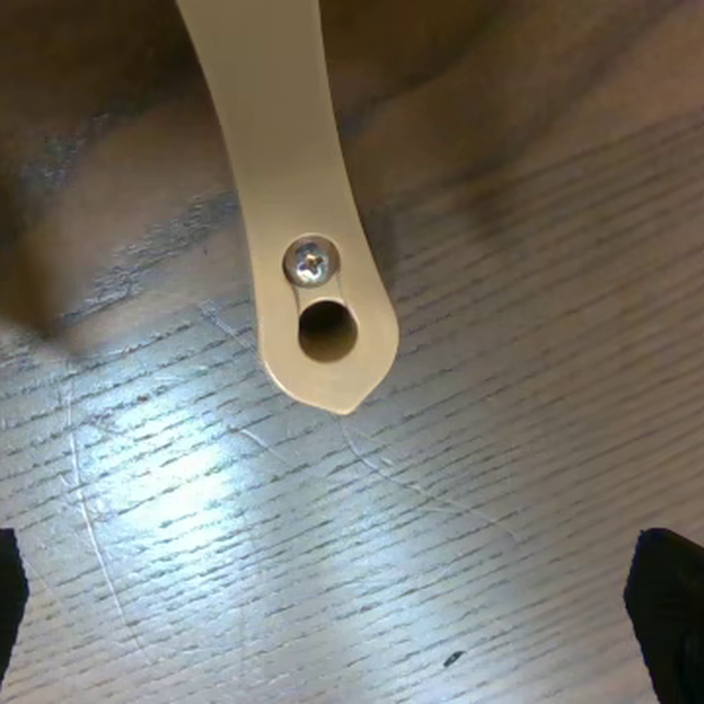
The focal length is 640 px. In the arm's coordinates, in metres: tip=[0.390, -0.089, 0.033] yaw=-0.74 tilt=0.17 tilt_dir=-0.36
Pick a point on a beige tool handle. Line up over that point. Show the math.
Beige tool handle: pixel (329, 333)
Where the gripper would land: (288, 440)
Offset right in the image ≈ 0.006 m
Offset up in the image ≈ 0.029 m
Image right, in the arm's axes = (cos(yaw), sin(yaw)) = (cos(-0.74), sin(-0.74)) = (0.738, -0.674)
Image up, in the arm's axes = (-sin(yaw), cos(yaw)) = (0.674, 0.738)
Move = offset right × image right + offset up × image up = 0.006 × (0.738, -0.674) + 0.029 × (0.674, 0.738) = (0.024, 0.017) m
New position = tip + move = (0.390, -0.089) + (0.024, 0.017) = (0.414, -0.072) m
Length of the move = √(0.024² + 0.017²) = 0.029 m
Already lined up (within 0.02 m)? 0.029 ≥ 0.02, so no
